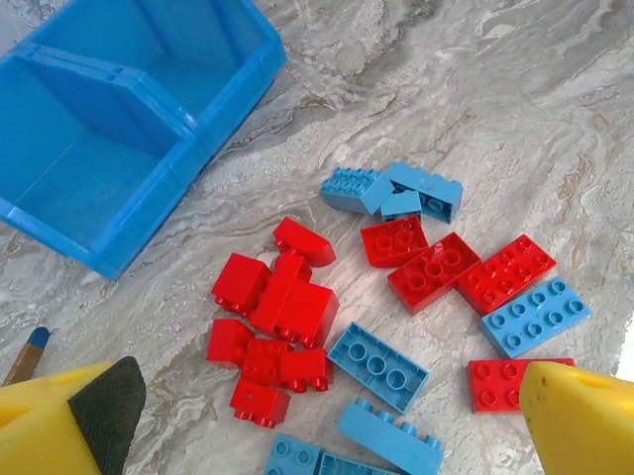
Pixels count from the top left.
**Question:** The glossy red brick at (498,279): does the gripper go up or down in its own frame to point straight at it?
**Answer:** down

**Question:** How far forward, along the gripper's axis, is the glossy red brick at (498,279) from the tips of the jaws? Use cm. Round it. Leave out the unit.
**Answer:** 17

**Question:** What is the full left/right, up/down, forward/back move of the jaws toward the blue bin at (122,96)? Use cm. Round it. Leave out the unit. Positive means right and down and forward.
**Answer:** [-19, -4, +30]

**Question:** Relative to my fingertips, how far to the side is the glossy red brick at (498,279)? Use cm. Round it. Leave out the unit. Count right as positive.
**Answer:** +12

